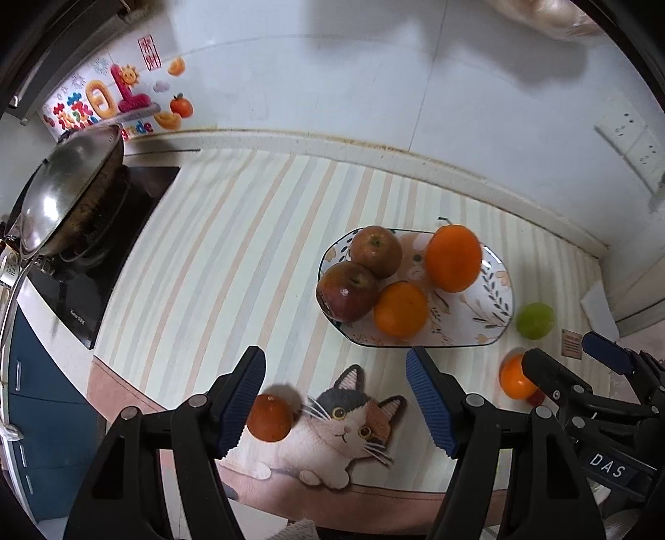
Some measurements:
When the spot at (222, 222) and the spot at (354, 384) are compared by camera distance, the farther is the spot at (222, 222).
When the spot at (234, 292) and the spot at (386, 190) are compared by camera distance, the farther is the spot at (386, 190).
When the spot at (346, 205) and the spot at (446, 340) are compared by camera distance, the farther is the spot at (346, 205).
The distance from the camera to the spot at (509, 335) comes out to 31.0 centimeters.
